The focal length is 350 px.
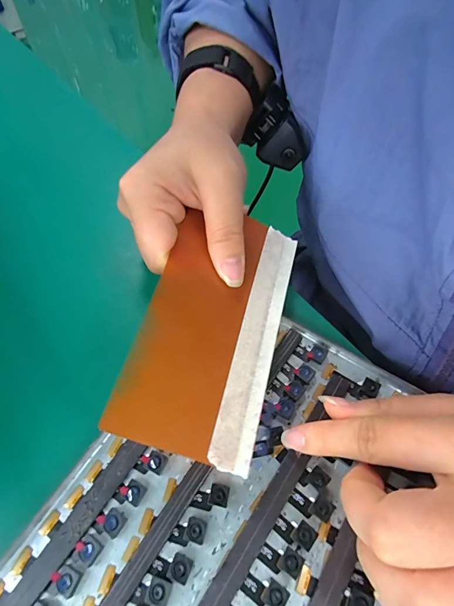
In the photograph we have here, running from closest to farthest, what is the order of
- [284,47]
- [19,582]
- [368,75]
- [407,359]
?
1. [19,582]
2. [368,75]
3. [407,359]
4. [284,47]

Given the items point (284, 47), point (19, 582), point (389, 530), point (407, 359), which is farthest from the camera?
point (284, 47)

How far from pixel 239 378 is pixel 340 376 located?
0.06 m

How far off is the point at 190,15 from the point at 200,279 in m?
0.21

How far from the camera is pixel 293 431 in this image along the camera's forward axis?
161 millimetres

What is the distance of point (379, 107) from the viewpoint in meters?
0.17

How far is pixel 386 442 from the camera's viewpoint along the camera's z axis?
5.25 inches

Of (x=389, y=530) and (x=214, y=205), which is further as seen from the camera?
(x=214, y=205)

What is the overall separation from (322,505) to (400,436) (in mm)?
51

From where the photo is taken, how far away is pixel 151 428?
13.3 cm

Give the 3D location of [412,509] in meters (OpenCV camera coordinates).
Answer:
(0.058, 0.065, 0.108)

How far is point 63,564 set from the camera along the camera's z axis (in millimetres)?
143

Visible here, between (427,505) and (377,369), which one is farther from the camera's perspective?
(377,369)

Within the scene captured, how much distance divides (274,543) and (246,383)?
69 mm

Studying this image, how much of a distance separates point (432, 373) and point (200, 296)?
14.3 cm

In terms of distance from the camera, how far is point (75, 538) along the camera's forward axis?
0.481 ft

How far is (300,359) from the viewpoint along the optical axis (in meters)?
0.19

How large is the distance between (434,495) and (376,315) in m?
0.11

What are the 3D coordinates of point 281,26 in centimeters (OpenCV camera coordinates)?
(3.5, -17.8, 22.3)

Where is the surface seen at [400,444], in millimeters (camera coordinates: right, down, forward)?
(65, 53, 130)

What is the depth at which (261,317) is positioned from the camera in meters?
0.18

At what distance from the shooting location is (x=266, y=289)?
0.19 metres

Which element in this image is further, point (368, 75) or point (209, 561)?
point (368, 75)
